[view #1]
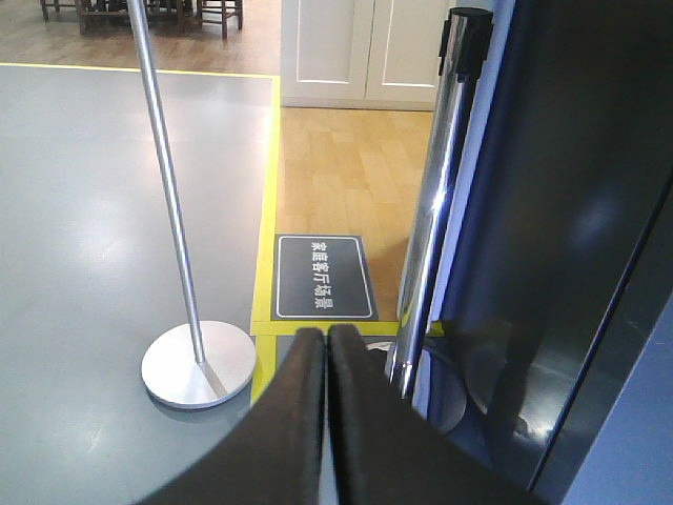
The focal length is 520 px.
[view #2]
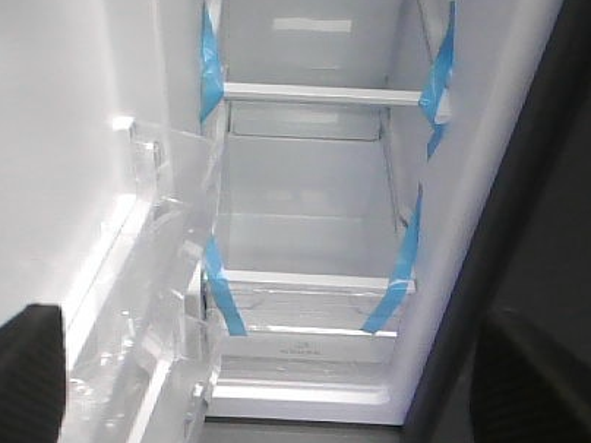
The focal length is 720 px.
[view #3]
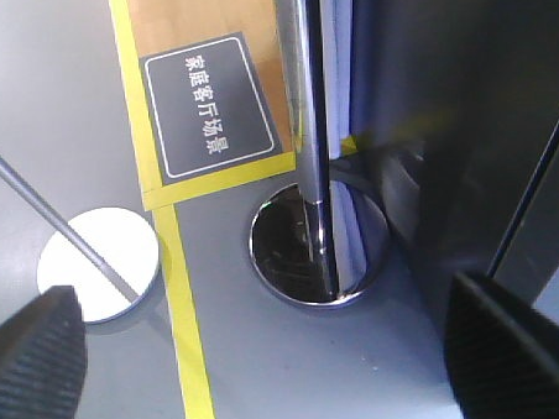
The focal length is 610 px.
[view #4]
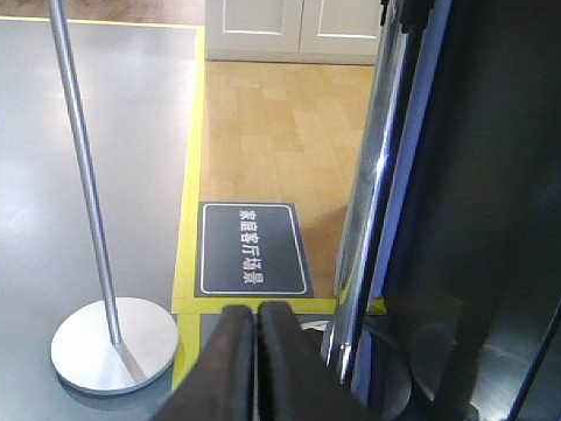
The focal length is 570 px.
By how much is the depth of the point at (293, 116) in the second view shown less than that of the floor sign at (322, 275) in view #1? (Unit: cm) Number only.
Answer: 40
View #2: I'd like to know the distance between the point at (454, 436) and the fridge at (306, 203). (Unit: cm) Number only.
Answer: 49
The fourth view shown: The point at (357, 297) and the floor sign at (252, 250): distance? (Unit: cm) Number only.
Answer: 58
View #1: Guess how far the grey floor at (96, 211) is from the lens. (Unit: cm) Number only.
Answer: 193
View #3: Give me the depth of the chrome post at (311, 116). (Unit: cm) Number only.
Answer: 94
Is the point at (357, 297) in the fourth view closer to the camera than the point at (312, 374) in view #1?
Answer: no
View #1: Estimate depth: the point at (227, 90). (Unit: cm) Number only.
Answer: 320
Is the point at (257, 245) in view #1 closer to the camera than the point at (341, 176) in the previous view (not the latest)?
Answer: no
